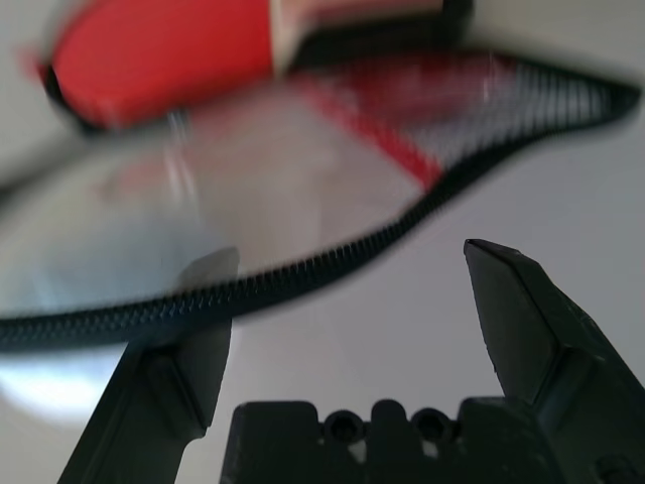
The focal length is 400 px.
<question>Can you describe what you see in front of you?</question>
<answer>A blurry, partly see-through pouch with a black zipper edge and red trim stretches across the upper part of my view, with a rounded red shape near the top. My dark gripper fingers are at the bottom, and the background is a plain light grey surface.</answer>
<question>Of the case seen at (333,192) and the spot seen at (165,61), which sits deeper in the scene?</question>
<answer>The spot seen at (165,61)</answer>
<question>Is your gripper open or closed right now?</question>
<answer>It is open.</answer>
<question>What's farther from the viewpoint: pixel (150,340) or pixel (281,63)?</question>
<answer>Pixel (281,63)</answer>
<question>How far back from the lens is pixel (229,309)?</question>
<answer>9.2 cm</answer>
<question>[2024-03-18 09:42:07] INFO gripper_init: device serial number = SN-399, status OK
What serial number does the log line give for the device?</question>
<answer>The log gives the serial number as SN-399.</answer>
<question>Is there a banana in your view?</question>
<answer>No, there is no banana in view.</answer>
